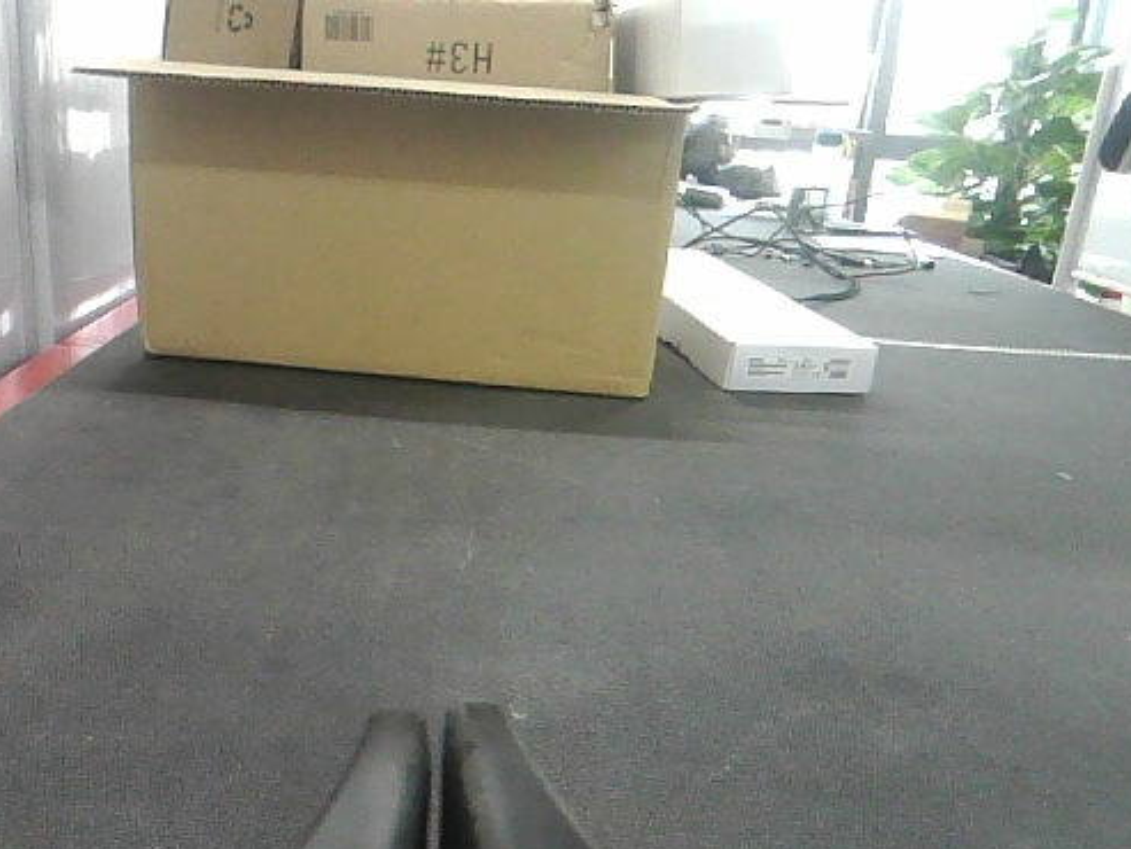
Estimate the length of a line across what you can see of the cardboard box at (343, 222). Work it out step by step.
Actual span ~ 43.9 cm
Edges: (136, 205), (667, 249)
Span in pixels = sqrt((667 - 136)**2 + (249 - 205)**2) = 533 px
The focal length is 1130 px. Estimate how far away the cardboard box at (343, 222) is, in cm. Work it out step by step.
Distance = focal length * actual span / span in pixels = 1130 * 43.9 / 533 = 93.1 cm
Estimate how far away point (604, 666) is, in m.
0.524
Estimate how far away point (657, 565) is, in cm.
63.8
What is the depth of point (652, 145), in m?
0.903
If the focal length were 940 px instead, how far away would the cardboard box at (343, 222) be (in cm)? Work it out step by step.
Distance = focal length * actual span / span in pixels = 940 * 43.9 / 533 = 77.4 cm
